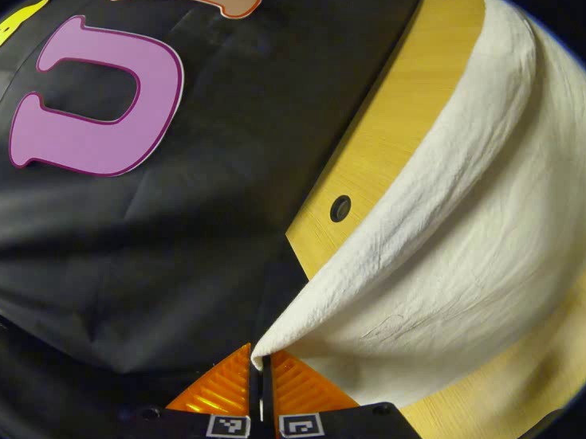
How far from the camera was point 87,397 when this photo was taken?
10.35 inches

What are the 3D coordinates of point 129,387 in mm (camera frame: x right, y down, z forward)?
(-364, 438, 371)

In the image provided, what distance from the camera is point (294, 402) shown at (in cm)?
7.2

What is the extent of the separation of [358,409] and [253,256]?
523 mm

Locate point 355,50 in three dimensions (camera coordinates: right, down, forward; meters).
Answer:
(0.161, -0.454, 0.466)

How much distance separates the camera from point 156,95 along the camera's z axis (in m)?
0.330

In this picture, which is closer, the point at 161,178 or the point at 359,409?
the point at 359,409

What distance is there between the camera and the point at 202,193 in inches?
18.41

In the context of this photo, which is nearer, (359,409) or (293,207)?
(359,409)

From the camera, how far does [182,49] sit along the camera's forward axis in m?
0.289

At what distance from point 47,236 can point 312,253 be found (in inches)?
21.39

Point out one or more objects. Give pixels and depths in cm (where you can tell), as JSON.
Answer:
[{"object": "crumpled cream cotton trousers", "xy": [471, 247]}, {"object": "yellow wooden bench", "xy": [391, 143], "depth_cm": 41.0}]

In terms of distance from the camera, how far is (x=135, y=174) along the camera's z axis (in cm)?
37.9

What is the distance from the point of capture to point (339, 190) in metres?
0.506

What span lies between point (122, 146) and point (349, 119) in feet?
1.611

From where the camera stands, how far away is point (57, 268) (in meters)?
0.347

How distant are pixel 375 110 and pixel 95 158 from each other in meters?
0.560

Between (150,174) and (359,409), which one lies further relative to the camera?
(150,174)
